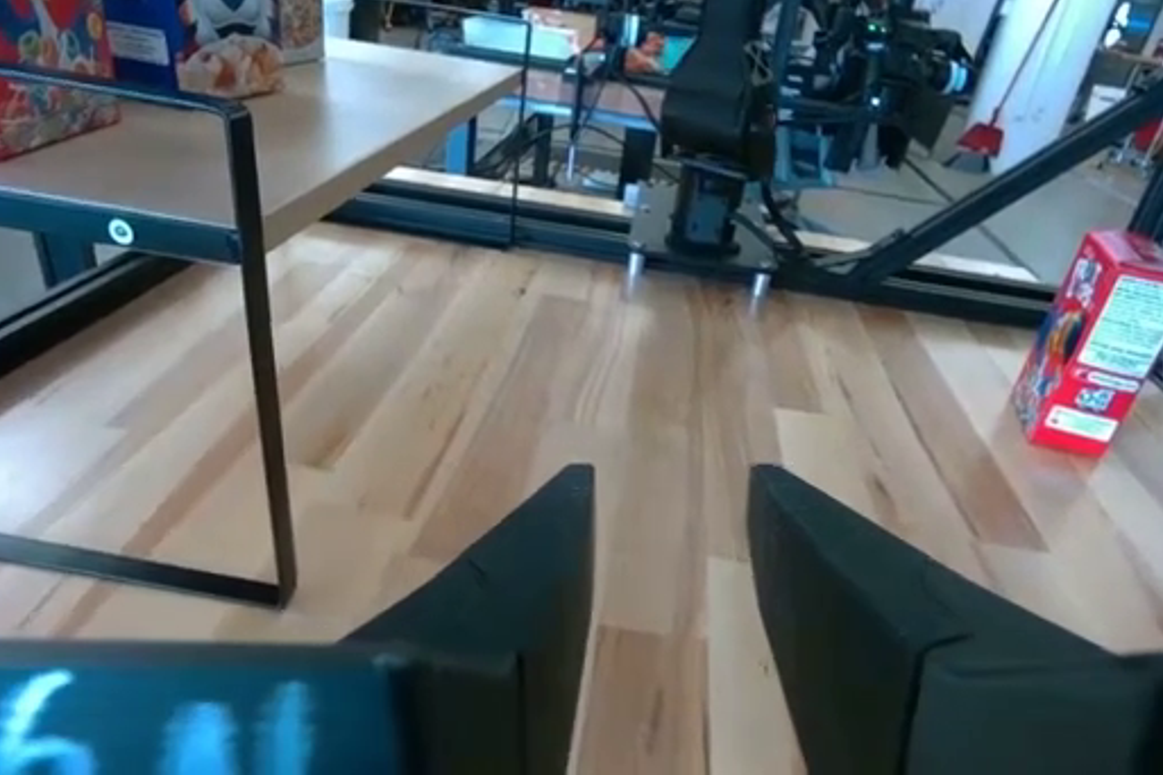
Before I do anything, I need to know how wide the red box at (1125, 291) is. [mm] Close to 71mm.
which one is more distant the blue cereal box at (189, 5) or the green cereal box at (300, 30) the green cereal box
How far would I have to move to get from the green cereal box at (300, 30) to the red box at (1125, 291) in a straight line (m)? 0.496m
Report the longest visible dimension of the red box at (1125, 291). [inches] 5.3in.
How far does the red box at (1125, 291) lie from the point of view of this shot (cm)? Roughly 40.6cm from the viewpoint.
